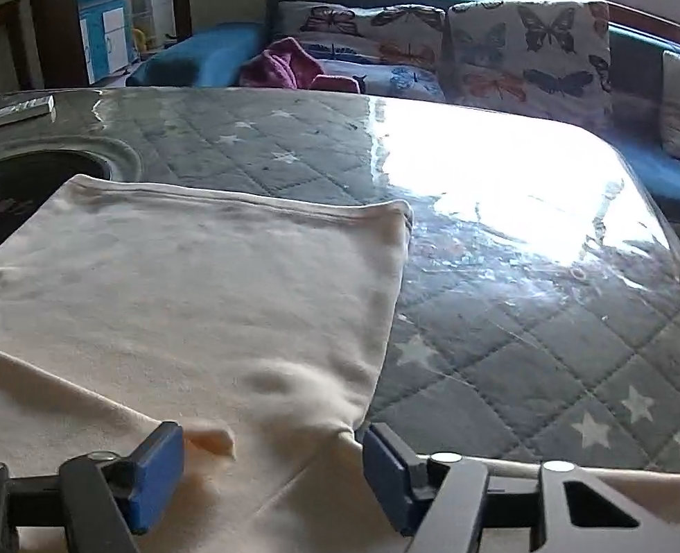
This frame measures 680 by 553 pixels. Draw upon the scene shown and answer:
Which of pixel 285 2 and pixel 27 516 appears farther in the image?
pixel 285 2

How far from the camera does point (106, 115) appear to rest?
57.3 centimetres

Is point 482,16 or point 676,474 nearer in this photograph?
point 676,474

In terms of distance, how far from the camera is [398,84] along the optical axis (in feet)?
5.270

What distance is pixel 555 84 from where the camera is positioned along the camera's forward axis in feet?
5.436

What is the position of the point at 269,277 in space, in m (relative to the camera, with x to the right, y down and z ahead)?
(-0.043, 0.000, 0.312)

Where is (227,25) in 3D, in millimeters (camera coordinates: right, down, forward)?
(-404, -968, 1767)

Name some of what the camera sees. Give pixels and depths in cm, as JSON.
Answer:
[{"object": "cream garment", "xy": [188, 307], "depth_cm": 28.4}, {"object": "desk", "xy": [548, 272], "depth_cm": 34.2}]

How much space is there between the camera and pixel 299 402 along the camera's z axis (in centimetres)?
23.2

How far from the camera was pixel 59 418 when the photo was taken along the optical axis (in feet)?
0.693

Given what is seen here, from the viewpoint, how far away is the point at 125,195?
0.392m

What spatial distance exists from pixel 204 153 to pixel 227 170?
0.046 m

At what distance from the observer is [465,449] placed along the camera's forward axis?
223 mm

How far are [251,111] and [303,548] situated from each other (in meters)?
0.506

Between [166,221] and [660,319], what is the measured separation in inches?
14.29

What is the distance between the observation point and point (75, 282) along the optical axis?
29.8 cm

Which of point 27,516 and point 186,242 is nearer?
point 27,516

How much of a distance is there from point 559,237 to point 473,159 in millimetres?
140
